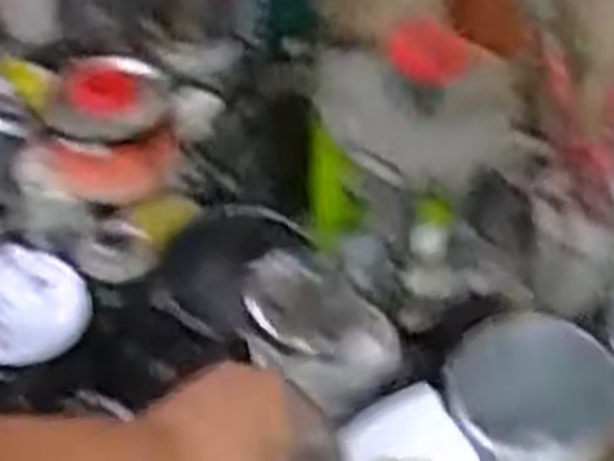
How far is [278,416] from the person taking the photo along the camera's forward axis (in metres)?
0.649

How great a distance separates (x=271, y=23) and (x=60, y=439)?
684 millimetres

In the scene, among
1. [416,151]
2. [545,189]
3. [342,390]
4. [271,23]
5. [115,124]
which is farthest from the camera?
[271,23]

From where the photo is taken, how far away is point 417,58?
2.337ft

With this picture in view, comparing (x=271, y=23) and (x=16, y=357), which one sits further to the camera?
(x=271, y=23)

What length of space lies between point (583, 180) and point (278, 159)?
0.883 feet

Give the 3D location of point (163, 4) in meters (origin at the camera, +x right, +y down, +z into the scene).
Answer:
(-0.124, -0.195, 1.033)

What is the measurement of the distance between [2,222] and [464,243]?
40.3 centimetres

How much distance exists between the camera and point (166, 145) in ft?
2.985

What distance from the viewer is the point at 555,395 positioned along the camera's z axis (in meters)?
0.887

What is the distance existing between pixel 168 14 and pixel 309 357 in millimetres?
375

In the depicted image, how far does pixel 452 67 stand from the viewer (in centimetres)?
70.9

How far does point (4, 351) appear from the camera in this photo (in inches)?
31.59

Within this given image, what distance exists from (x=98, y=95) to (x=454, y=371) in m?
0.343

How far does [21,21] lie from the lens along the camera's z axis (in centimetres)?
112.9

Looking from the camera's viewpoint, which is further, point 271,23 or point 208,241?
point 271,23

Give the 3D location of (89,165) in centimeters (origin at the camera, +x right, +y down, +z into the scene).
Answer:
(-16.8, -5.1, 92.9)

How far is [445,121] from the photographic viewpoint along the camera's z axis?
723 mm

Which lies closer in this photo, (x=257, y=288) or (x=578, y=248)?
(x=257, y=288)

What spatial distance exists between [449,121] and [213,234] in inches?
10.75

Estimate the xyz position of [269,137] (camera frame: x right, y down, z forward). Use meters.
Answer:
(-0.033, -0.082, 1.052)

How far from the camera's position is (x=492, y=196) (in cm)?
111.5

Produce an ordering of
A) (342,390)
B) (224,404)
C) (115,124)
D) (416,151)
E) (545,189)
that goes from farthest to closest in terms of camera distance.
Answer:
1. (545,189)
2. (115,124)
3. (342,390)
4. (416,151)
5. (224,404)
